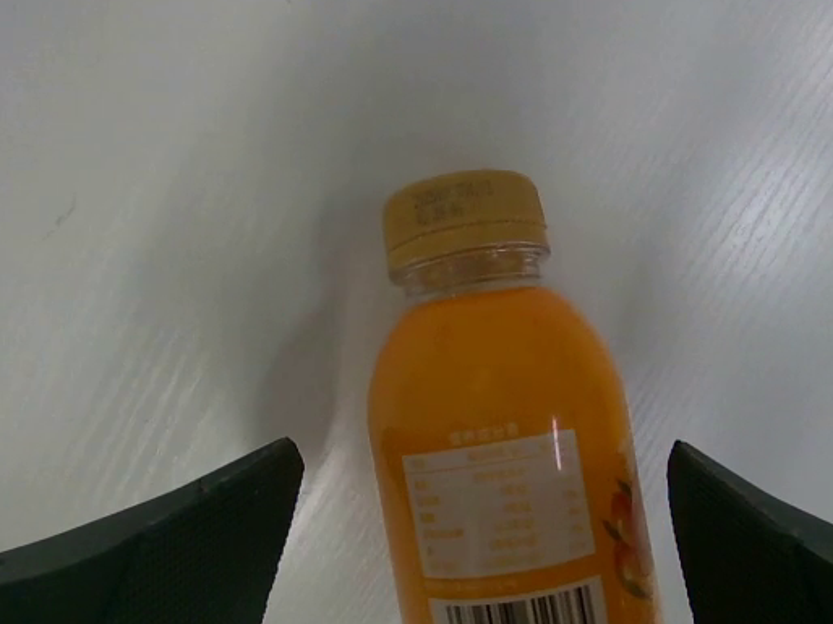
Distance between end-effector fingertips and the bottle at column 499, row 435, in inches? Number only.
0.8

